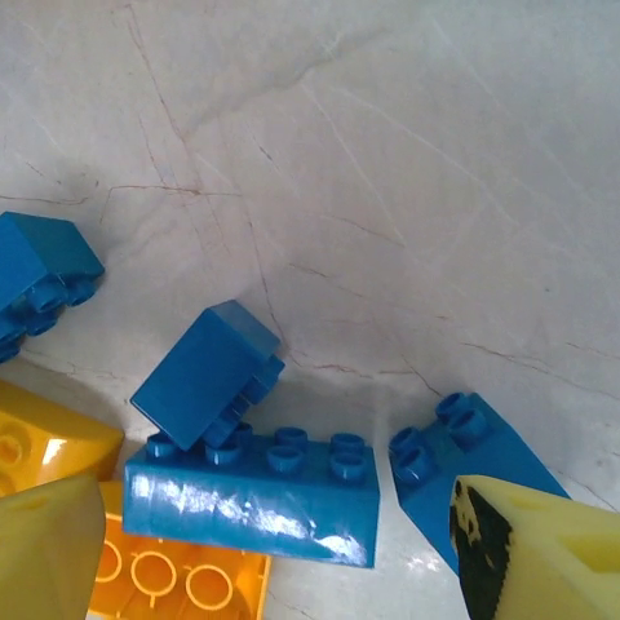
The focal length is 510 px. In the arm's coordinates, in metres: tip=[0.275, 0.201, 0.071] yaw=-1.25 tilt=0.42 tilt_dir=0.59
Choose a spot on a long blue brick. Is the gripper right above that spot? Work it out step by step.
Long blue brick: pixel (255, 496)
Spot straight below the gripper: (293, 438)
Error right in the image ≈ -0.009 m
Error up in the image ≈ -0.012 m
Image right, in the arm's axes = (cos(yaw), sin(yaw)) = (cos(-1.25), sin(-1.25)) = (0.315, -0.949)
Image up, in the arm's axes = (-sin(yaw), cos(yaw)) = (0.949, 0.315)
Move = error right × image right + error up × image up = -0.009 × (0.315, -0.949) + (-0.012) × (0.949, 0.315) = (-0.014, 0.005) m
New position = tip + move = (0.275, 0.201) + (-0.014, 0.005) = (0.261, 0.206) m
Distance to move = √((-0.014)² + 0.005²) = 0.015 m
Lined up (within 0.02 m)? 0.015 < 0.02, so yes
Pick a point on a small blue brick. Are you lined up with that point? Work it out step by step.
Small blue brick: pixel (207, 375)
Spot straight below the gripper: (293, 438)
Error right in the image ≈ -0.020 m
Error up in the image ≈ 0.018 m
Image right, in the arm's axes = (cos(yaw), sin(yaw)) = (cos(-1.25), sin(-1.25)) = (0.315, -0.949)
Image up, in the arm's axes = (-sin(yaw), cos(yaw)) = (0.949, 0.315)
Move = error right × image right + error up × image up = -0.020 × (0.315, -0.949) + 0.018 × (0.949, 0.315) = (0.011, 0.025) m
New position = tip + move = (0.275, 0.201) + (0.011, 0.025) = (0.286, 0.226) m
Distance to move = √(0.011² + 0.025²) = 0.027 m
Lined up (within 0.02 m)? 0.027 ≥ 0.02, so no
